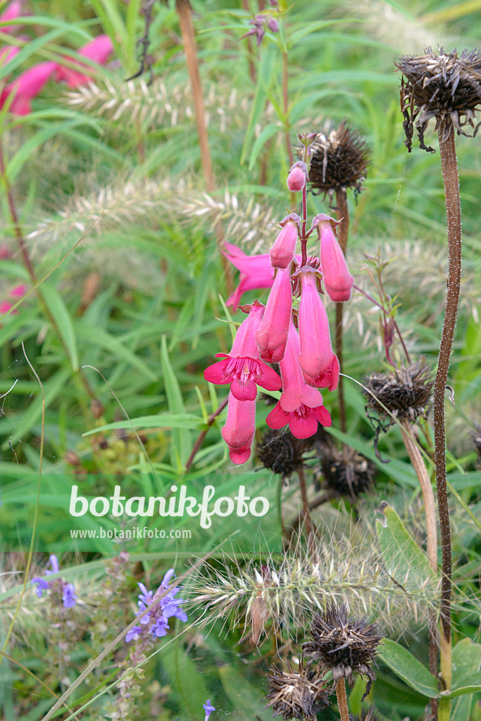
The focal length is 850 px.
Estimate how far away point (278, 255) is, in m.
0.263
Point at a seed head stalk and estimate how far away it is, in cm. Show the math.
Pixel: (441, 391)
Endpoints: (441, 715), (450, 122)
Size in pixels = sqrt((450 - 441)**2 + (715 - 122)**2) = 593 px
Physical size ~ 20.3 cm
Depth = focal length * physical size / size in pixels = 850 * 20.3 / 593 = 29.1 cm
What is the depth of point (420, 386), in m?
0.331
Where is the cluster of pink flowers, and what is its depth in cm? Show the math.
Pixel: (284, 330)
Endpoints: (243, 462), (305, 166)
Size in pixels = sqrt((305 - 243)**2 + (462 - 166)**2) = 302 px
Physical size ~ 10.0 cm
Depth = focal length * physical size / size in pixels = 850 * 10.0 / 302 = 28.1 cm
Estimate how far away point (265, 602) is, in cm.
31.1
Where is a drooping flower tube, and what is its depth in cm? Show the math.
Pixel: (316, 335)
Endpoints: (305, 267), (323, 387)
Size in pixels = sqrt((323 - 305)**2 + (387 - 267)**2) = 121 px
Physical size ~ 3.9 cm
Depth = focal length * physical size / size in pixels = 850 * 3.9 / 121 = 27.4 cm
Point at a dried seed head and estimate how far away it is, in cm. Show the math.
Pixel: (344, 643)
Endpoints: (314, 615), (375, 674)
Size in pixels = sqrt((375 - 314)**2 + (674 - 615)**2) = 85 px
Physical size ~ 2.7 cm
Depth = focal length * physical size / size in pixels = 850 * 2.7 / 85 = 27.0 cm
